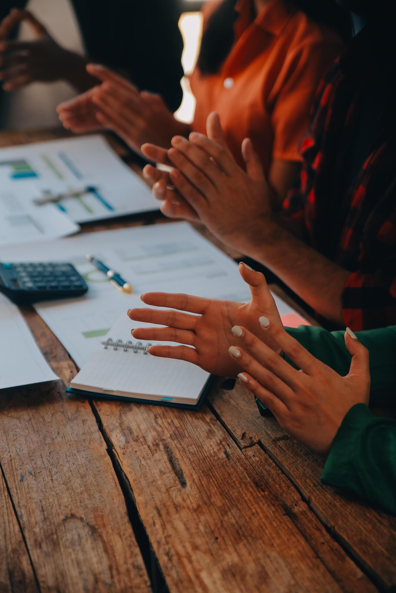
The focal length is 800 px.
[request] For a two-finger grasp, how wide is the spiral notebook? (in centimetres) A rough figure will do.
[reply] 10
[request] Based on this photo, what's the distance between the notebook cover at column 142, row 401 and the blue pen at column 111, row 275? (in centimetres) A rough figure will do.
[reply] 19
